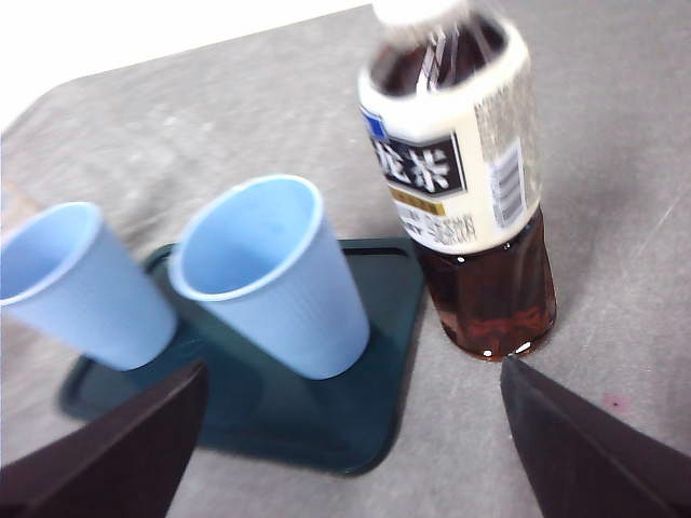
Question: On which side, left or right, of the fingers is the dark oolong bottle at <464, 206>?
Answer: The dark oolong bottle at <464, 206>? right.

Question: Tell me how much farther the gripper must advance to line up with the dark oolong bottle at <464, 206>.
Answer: 6.0 centimeters forward.

